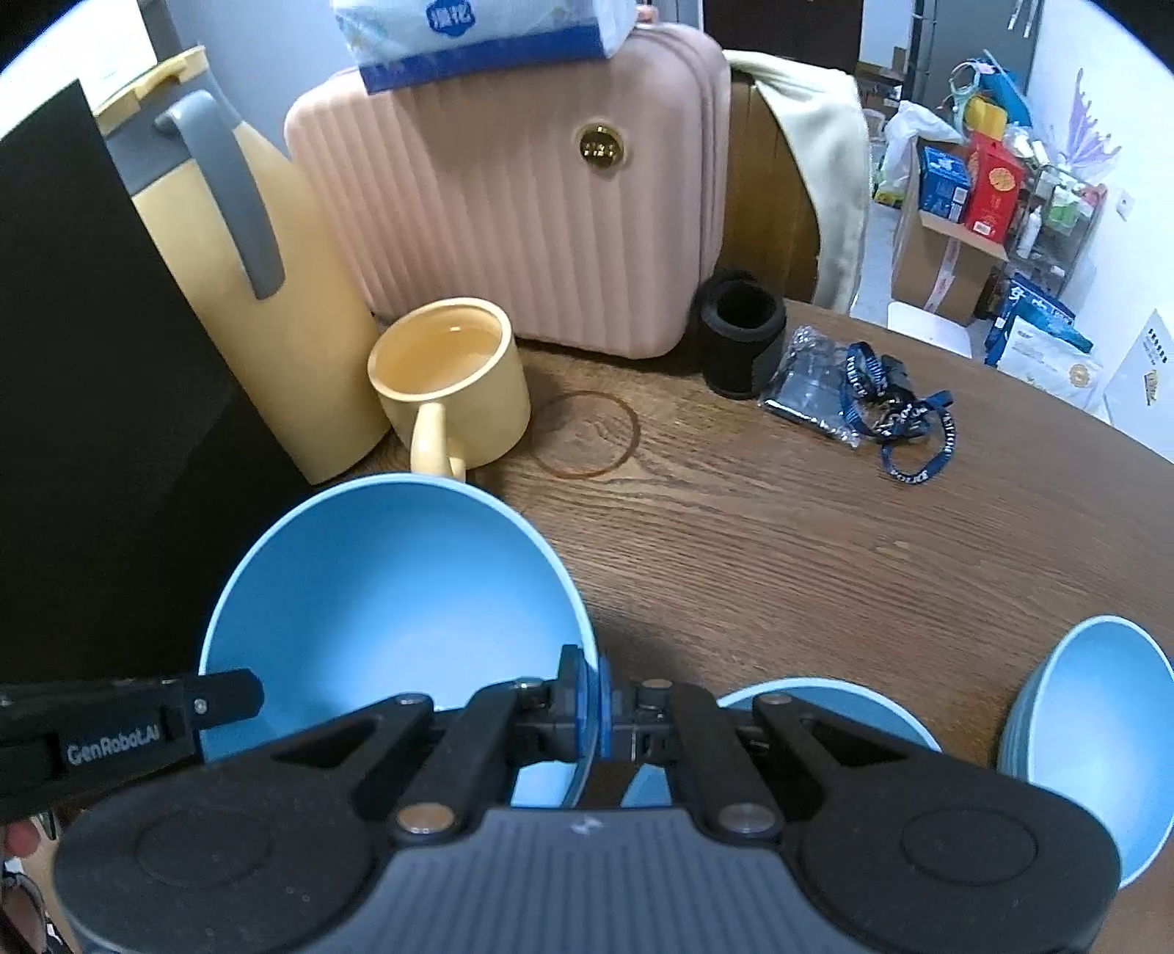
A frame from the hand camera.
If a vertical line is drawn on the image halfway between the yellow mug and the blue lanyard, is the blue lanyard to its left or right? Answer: right
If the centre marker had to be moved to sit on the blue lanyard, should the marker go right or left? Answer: right
